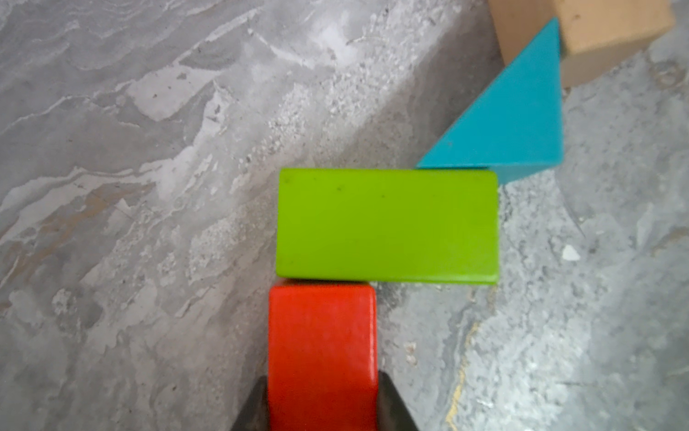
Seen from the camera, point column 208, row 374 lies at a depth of 10.5 centimetres.
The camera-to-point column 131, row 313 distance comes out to 10.6 centimetres.
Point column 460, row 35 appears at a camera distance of 11.6 centimetres.
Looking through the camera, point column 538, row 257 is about 11.0 centimetres away.
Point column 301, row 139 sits 11.2 centimetres from the camera.
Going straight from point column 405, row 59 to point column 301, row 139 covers 4.7 centimetres.
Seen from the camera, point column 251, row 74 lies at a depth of 11.3 centimetres.
